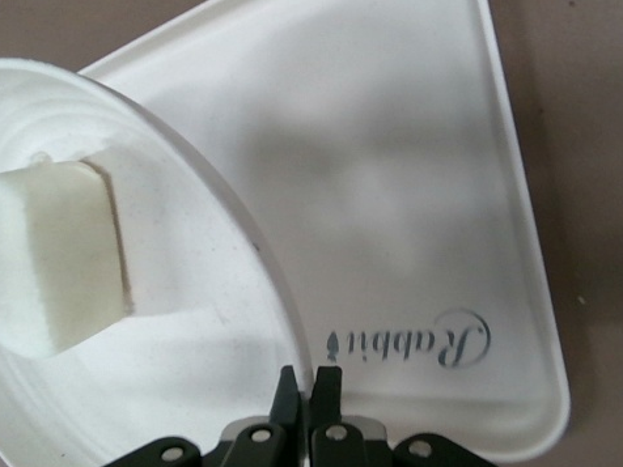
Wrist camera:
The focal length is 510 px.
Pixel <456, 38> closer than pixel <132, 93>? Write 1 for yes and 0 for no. 1
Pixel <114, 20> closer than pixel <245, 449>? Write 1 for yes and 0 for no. 0
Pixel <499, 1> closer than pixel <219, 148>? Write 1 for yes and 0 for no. 1
